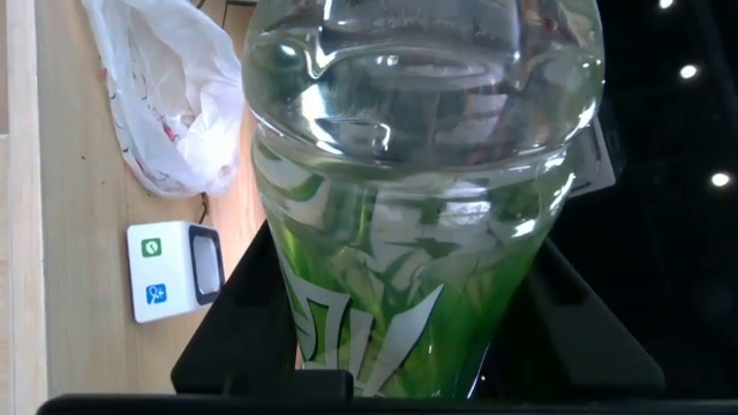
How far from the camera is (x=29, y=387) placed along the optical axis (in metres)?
0.237

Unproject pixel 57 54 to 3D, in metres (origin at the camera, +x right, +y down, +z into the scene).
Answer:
(-0.260, -0.127, 0.312)

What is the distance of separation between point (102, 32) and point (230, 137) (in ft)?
1.068

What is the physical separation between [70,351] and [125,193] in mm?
173

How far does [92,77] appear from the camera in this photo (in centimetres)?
35.6

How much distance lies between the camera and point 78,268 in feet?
0.955

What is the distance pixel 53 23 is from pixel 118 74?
5.6 centimetres

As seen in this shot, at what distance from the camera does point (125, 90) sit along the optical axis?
1.167 ft

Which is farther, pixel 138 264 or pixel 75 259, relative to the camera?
pixel 138 264

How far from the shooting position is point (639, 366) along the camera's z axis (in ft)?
0.217

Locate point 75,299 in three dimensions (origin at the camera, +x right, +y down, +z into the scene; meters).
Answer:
(-0.221, 0.069, 0.282)

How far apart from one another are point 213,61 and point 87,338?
0.452 m

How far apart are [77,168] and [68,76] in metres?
0.082

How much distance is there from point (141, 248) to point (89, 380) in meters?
0.126

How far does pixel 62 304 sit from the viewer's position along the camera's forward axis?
0.267 metres

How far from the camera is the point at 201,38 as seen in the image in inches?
21.65

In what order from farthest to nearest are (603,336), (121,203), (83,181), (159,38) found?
1. (159,38)
2. (121,203)
3. (83,181)
4. (603,336)

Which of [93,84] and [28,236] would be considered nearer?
[28,236]

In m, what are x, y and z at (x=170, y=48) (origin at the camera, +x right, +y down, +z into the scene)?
(-0.301, -0.240, 0.568)

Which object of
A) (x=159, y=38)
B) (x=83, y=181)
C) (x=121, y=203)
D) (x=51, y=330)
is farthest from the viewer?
(x=159, y=38)

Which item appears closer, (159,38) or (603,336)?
(603,336)

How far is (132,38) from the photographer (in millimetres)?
467

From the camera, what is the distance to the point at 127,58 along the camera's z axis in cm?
43.3
